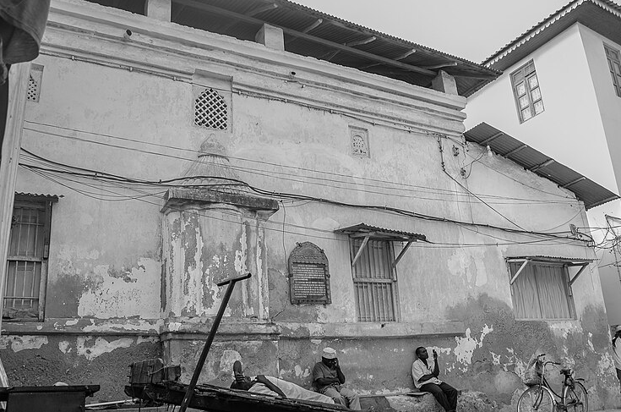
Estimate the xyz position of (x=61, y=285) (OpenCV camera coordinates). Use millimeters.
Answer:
(-3208, 1022, 7468)

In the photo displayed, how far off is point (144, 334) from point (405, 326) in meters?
4.50

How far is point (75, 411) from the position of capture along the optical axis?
4.97m

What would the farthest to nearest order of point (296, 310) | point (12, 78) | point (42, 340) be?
1. point (296, 310)
2. point (42, 340)
3. point (12, 78)

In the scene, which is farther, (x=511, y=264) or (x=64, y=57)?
(x=511, y=264)

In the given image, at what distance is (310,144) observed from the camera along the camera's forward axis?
10209 mm

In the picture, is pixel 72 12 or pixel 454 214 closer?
pixel 72 12

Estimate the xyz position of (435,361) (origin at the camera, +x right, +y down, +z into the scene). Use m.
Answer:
(2.15, 2.67, 10.05)

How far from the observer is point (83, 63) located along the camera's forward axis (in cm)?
835

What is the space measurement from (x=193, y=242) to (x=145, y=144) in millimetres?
1718

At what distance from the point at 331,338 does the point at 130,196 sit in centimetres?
378

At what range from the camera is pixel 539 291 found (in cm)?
1241

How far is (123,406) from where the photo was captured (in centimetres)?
661

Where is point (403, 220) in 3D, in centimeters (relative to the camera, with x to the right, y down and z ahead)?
(171, 26, 1078)

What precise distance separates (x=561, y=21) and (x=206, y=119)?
10550 millimetres

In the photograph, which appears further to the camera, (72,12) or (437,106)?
(437,106)

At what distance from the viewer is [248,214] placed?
28.3ft

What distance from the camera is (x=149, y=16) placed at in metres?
9.02

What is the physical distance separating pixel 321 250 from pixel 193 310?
2.63m

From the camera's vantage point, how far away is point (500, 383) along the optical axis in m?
11.0

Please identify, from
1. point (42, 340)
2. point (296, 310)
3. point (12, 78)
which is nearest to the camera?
point (12, 78)

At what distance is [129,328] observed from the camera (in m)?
7.63

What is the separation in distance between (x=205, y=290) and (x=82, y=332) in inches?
64.3
